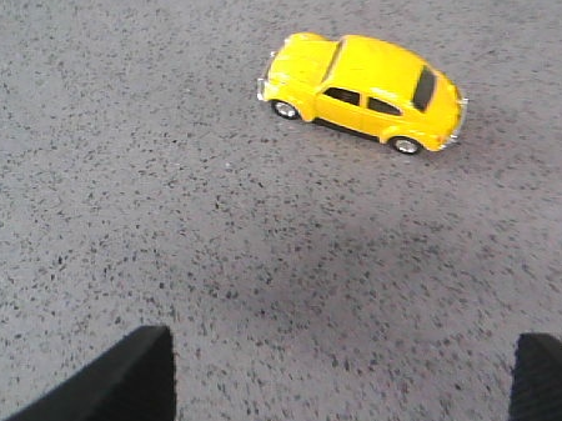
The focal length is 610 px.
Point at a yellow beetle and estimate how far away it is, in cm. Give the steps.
Pixel: (365, 86)
Edge pixels: (269, 60), (464, 117)
Size in the image = √((464 − 269)² + (117 − 60)²) = 203 px
Real size ≈ 10.8 cm
Depth = focal length × real size ÷ size in the image = 610 × 10.8 ÷ 203 = 32.5 cm
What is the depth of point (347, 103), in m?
0.316
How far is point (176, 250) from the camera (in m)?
0.308
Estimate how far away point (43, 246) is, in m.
0.308
